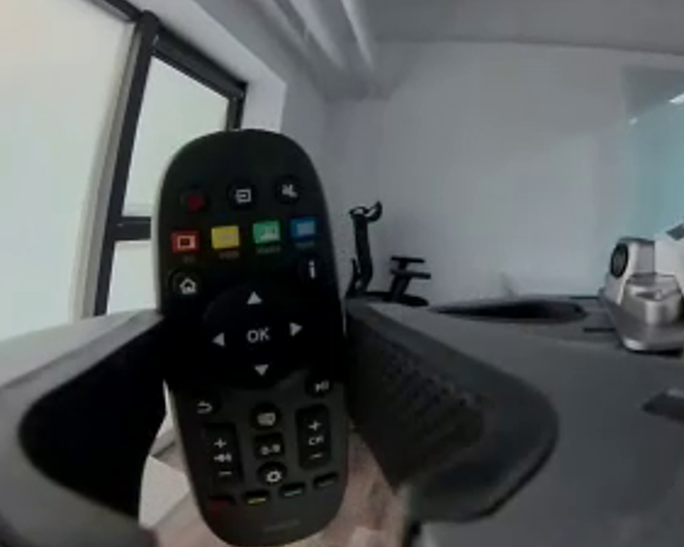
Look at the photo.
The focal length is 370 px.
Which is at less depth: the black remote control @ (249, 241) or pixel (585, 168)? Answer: Of pixel (585, 168) and the black remote control @ (249, 241), the one nearer the lens is the black remote control @ (249, 241).
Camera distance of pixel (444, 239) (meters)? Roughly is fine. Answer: The camera sees pixel (444, 239) at a depth of 2.80 m.
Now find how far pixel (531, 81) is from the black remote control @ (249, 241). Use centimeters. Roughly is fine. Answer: As the crow flies, the black remote control @ (249, 241) to pixel (531, 81) is 313 cm.
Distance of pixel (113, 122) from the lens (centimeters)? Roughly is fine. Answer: The camera sees pixel (113, 122) at a depth of 112 cm.
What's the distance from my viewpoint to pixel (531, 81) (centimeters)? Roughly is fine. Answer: Measured from the camera, pixel (531, 81) is 249 cm away.
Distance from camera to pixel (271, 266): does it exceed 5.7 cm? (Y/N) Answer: Y
